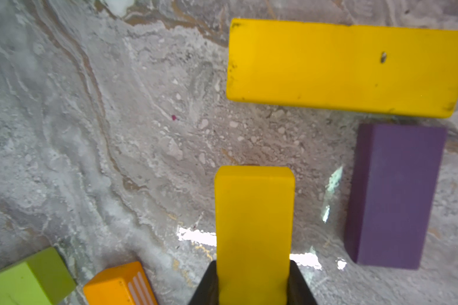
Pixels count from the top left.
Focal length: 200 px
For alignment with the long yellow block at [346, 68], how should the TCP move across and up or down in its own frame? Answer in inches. The gripper should go 1.5 inches to the right and 3.3 inches up.
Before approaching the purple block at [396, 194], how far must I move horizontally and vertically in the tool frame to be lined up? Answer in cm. The alignment correction needed for the purple block at [396, 194] in the gripper's frame is 6.1 centimetres to the right and 3.8 centimetres up.
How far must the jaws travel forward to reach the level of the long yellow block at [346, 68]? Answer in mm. Something like 22 millimetres.
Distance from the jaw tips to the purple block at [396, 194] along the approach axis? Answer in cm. About 0.7 centimetres.
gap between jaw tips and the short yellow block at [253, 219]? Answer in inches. 1.4 inches away.
